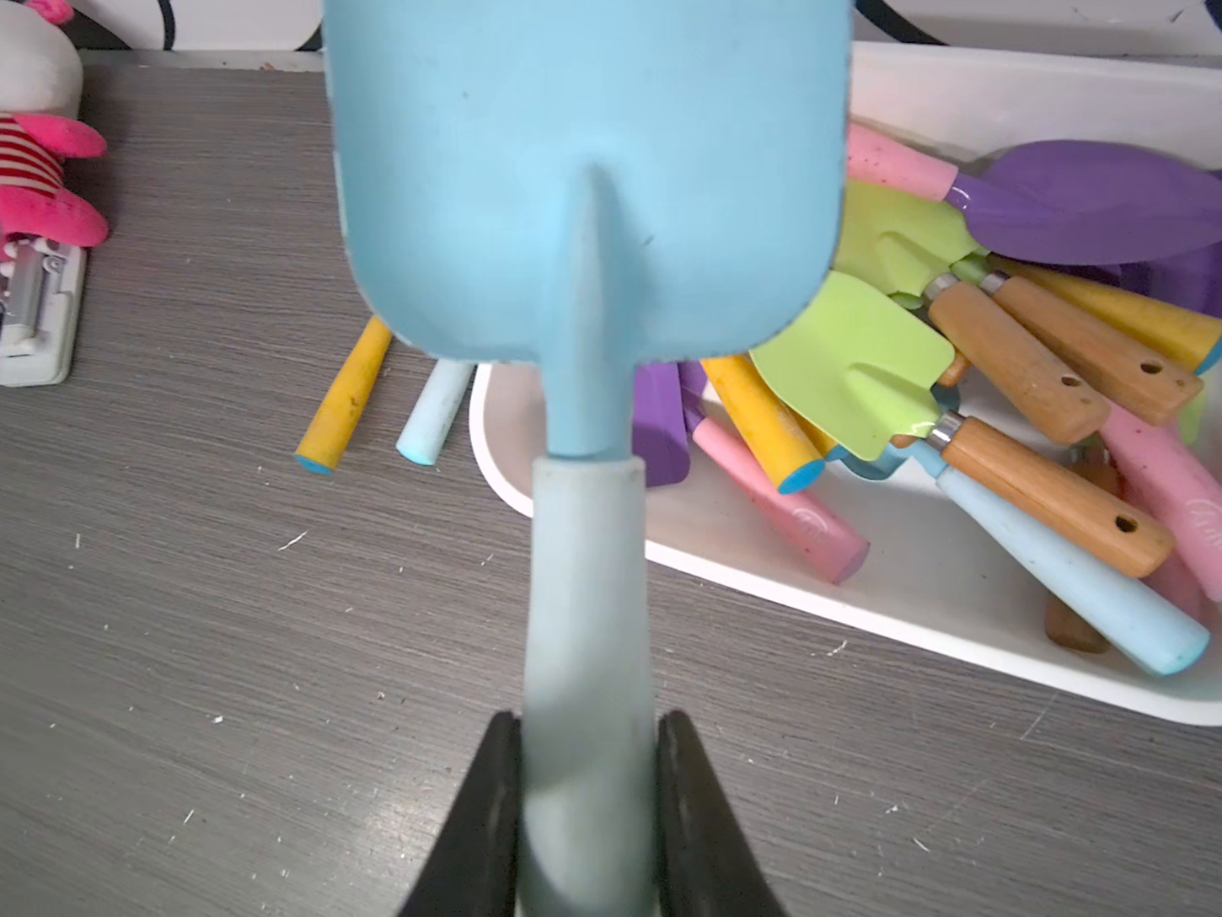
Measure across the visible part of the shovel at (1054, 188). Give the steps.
Real size ≈ 5.7 cm
Edge pixels: (1049, 261), (1058, 141)
Apparent size = √((1058 - 1049)² + (261 - 141)²) = 120 px
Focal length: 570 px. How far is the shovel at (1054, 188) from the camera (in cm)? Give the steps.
Depth = focal length · real size / apparent size = 570 · 5.7 / 120 = 27.1 cm
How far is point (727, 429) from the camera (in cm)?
30.5
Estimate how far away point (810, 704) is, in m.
0.296
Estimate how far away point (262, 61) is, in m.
0.493
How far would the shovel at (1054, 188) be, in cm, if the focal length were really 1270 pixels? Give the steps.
Depth = focal length · real size / apparent size = 1270 · 5.7 / 120 = 60.3 cm
